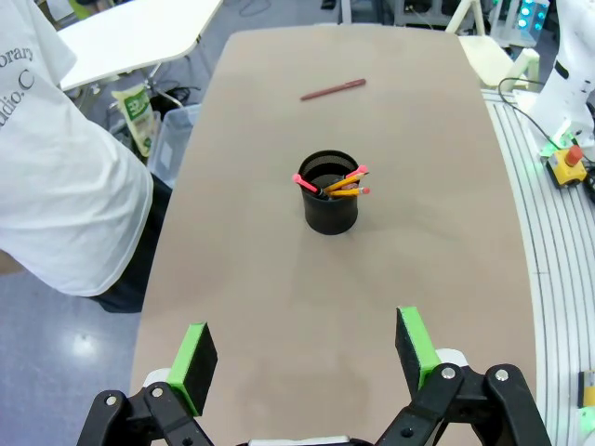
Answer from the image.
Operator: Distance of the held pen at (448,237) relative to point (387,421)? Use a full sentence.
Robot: I'd need a view that shows the held pen, and this one doesn't.
Operator: Say the depth of the pen holder. Tell me briefly.
Robot: Somewhere near 43.5 cm.
Operator: Is point (235,238) out past 30 cm from the camera? True or false?
Robot: True.
Operator: What's farther from the viewpoint: point (238,339) or point (275,209)? Tell me briefly.
Robot: It's point (275,209).
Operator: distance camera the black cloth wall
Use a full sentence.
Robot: The camera can't see the black cloth wall from here.
